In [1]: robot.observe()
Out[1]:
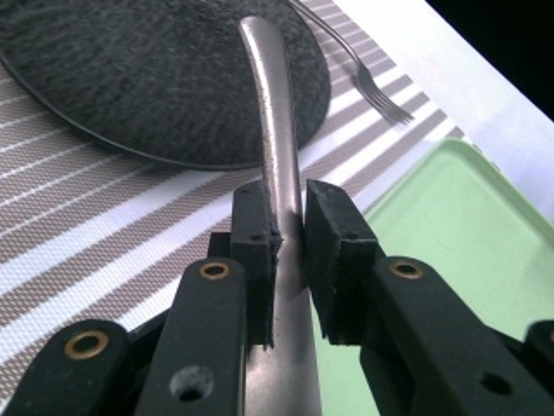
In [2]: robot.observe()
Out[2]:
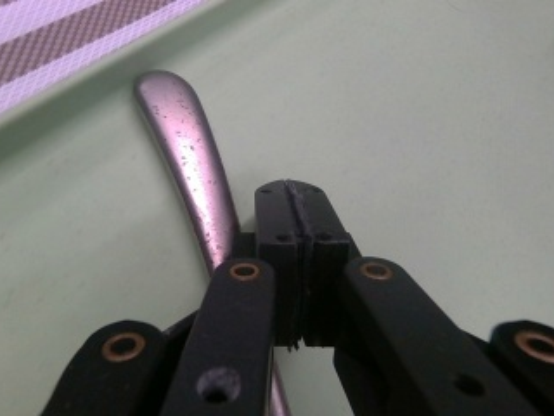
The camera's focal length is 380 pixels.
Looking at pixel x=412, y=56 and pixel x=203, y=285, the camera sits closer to pixel x=203, y=285.
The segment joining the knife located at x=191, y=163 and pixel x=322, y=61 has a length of 7.0 centimeters.
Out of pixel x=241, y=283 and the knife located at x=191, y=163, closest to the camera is pixel x=241, y=283.
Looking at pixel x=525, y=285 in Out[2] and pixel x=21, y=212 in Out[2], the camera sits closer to pixel x=21, y=212 in Out[2].
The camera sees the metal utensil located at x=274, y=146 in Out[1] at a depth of 10.5 centimeters.
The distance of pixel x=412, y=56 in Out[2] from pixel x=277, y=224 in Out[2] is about 12.2 centimeters.
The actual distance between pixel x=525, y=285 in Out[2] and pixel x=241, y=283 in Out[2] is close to 12.6 centimeters.
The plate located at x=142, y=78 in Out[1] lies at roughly 20.6 centimeters from the camera.
